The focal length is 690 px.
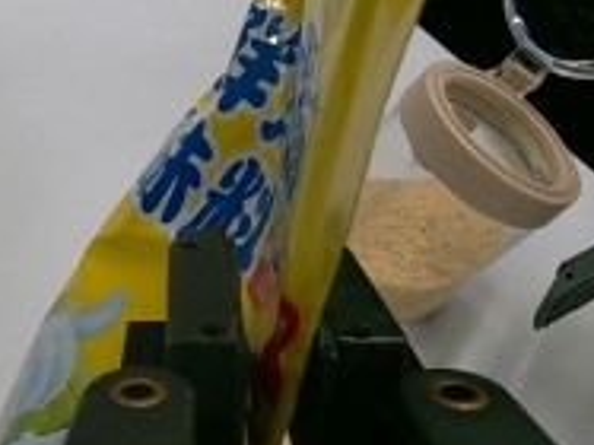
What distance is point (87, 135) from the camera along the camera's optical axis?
0.300m

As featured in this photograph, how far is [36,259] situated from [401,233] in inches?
5.91

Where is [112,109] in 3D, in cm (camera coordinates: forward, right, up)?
(32.1, -8.7, 5.3)

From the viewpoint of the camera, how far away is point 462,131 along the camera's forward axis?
0.275 meters

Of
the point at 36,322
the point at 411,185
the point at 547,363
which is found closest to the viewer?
the point at 36,322

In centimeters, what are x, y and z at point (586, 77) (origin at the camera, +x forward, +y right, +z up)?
(32.8, 12.3, 6.2)

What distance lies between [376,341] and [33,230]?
8.02 inches

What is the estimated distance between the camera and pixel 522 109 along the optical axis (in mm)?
328

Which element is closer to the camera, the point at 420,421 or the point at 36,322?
the point at 420,421

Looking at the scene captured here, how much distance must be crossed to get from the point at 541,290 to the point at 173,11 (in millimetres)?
270

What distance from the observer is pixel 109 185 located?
0.288 metres

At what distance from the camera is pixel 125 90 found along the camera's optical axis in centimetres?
33.5

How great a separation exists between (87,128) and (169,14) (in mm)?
125

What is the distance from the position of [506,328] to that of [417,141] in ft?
0.485

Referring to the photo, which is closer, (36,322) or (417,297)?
(36,322)

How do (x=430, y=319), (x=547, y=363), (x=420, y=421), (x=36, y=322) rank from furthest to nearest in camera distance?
1. (x=547, y=363)
2. (x=430, y=319)
3. (x=36, y=322)
4. (x=420, y=421)

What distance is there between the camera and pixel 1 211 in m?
0.248

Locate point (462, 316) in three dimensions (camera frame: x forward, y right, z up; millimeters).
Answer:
(370, 83, -49)

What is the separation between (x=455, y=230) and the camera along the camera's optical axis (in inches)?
11.38

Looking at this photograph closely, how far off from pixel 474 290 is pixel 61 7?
10.43 inches

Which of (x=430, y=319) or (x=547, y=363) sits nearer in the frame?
(x=430, y=319)

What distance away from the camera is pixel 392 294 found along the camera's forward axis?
318mm

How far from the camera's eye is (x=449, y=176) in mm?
278
